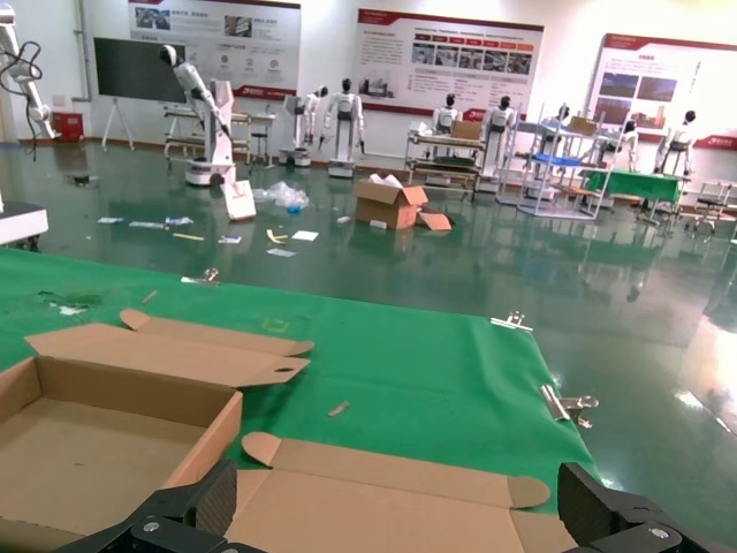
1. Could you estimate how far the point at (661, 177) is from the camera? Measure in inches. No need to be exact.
Looks like 210 in.
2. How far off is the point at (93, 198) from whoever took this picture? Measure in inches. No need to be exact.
Close to 165 in.
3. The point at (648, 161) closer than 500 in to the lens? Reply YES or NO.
YES
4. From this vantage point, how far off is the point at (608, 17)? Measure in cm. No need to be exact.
About 555 cm.
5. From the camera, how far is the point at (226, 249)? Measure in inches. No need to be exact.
It's about 133 in away.
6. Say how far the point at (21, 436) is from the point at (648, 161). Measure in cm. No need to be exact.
Estimated: 693 cm.
